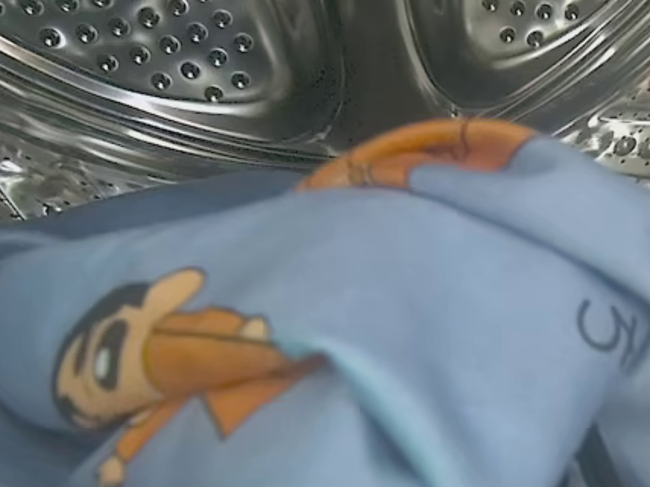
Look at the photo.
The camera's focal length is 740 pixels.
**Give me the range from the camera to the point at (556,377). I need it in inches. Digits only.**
3.1

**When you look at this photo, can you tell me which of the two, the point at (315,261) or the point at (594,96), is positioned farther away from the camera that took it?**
point at (594,96)

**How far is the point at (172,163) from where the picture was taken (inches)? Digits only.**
18.8

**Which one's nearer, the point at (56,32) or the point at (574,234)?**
point at (574,234)

